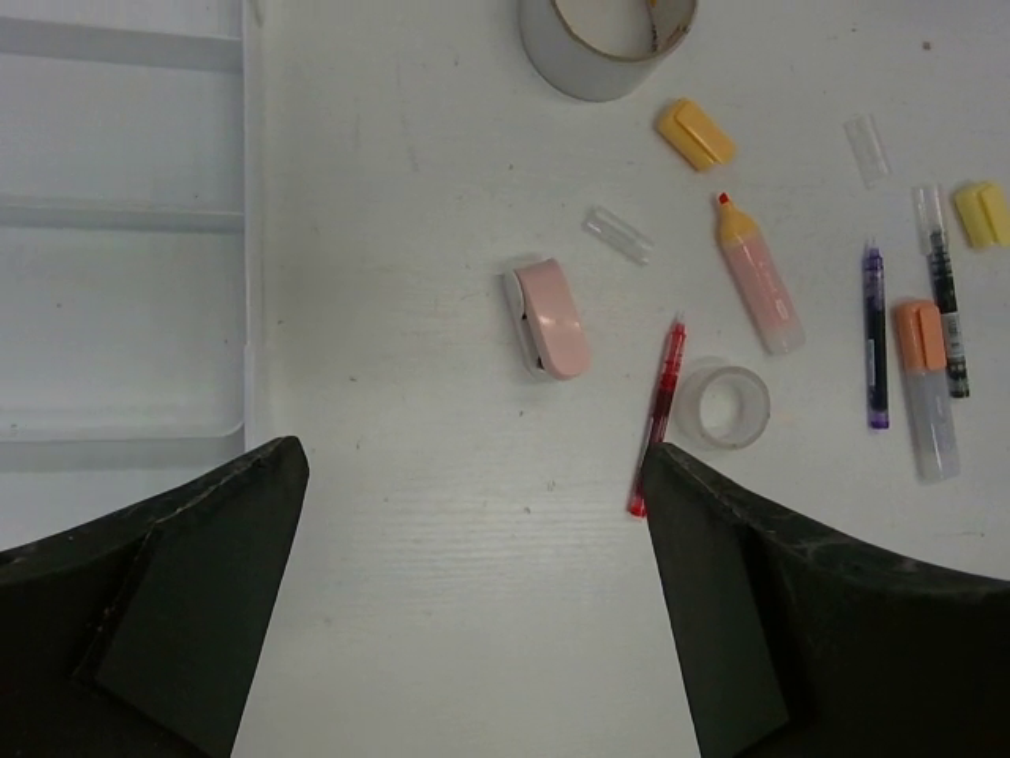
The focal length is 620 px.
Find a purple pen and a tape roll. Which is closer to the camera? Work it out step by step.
Purple pen: pixel (875, 311), depth ≈ 39.1 cm
Tape roll: pixel (562, 30), depth ≈ 30.3 cm
Comparison: 30.3 < 39.1
Answer: tape roll
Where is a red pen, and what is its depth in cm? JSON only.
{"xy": [679, 335], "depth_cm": 36.3}
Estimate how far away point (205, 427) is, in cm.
31.4
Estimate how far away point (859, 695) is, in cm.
6.4
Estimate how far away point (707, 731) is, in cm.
10.6
